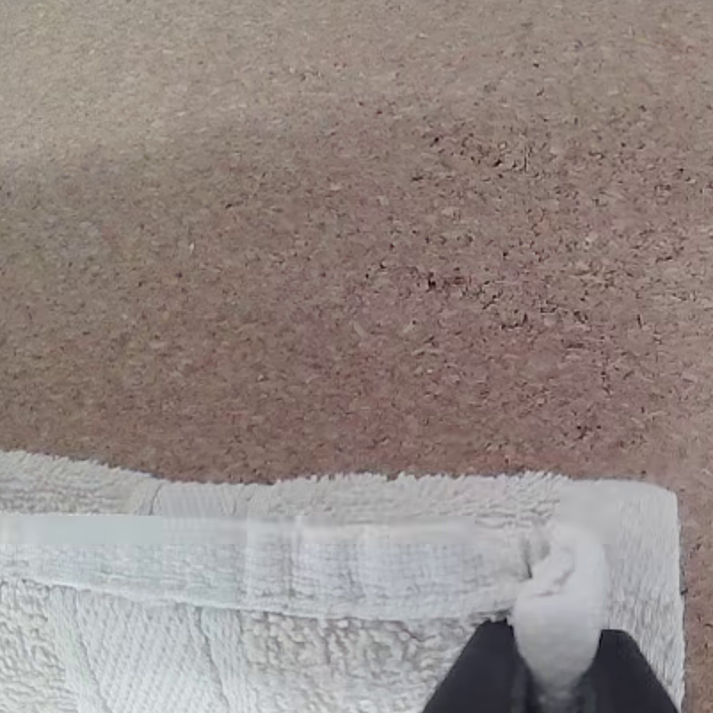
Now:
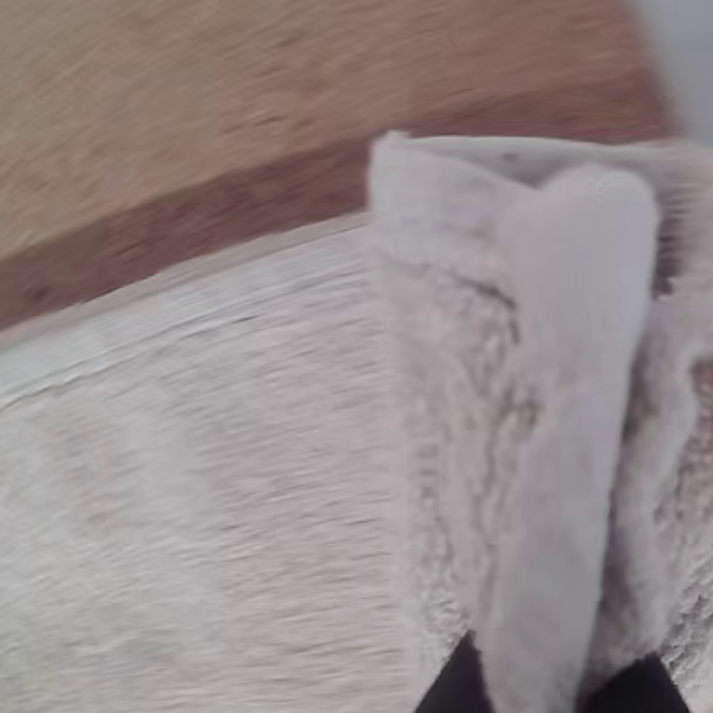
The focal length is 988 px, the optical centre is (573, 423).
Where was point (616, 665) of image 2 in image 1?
on the gripper
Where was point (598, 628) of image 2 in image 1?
moved
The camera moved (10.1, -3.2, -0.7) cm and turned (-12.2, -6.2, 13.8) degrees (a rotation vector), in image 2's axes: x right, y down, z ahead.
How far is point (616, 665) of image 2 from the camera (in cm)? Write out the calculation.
Same point in image 1: it moves with the camera, so can't triangulate
Depth by eye: about 8.0 cm
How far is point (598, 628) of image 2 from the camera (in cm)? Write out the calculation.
Same point in image 1: it moved, so can't triangulate
Depth by eye: about 8.9 cm
